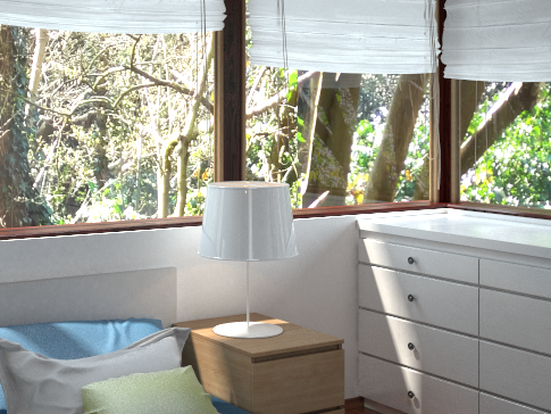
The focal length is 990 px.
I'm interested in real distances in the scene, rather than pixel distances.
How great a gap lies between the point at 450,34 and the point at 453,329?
157cm

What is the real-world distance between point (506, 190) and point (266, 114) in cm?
127

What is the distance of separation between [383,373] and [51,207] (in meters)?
1.72

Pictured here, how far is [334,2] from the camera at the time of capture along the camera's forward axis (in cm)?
471

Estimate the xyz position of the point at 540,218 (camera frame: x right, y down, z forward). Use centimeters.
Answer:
(120, 5, 464)

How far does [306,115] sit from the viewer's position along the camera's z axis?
185 inches

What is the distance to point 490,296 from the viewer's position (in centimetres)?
410

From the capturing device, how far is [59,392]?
3237 millimetres

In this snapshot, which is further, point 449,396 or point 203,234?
point 449,396

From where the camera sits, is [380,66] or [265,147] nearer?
[265,147]

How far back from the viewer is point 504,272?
403 cm

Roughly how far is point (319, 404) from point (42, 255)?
120 centimetres

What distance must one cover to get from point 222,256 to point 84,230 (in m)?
0.57

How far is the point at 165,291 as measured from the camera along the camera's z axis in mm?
4120

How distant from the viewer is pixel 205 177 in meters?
4.40

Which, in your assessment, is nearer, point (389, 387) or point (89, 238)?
point (89, 238)

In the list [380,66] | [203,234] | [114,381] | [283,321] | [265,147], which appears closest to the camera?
[114,381]

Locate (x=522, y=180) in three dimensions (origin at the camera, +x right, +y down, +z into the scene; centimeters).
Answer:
(118, -13, 484)

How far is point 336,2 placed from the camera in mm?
4718

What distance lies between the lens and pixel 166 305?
13.5 feet

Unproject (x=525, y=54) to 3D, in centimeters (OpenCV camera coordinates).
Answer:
(115, -71, 463)

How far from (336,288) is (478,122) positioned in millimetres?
1138

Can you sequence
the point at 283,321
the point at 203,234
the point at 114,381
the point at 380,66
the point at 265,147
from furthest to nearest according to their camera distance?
the point at 380,66 > the point at 265,147 > the point at 283,321 > the point at 203,234 > the point at 114,381
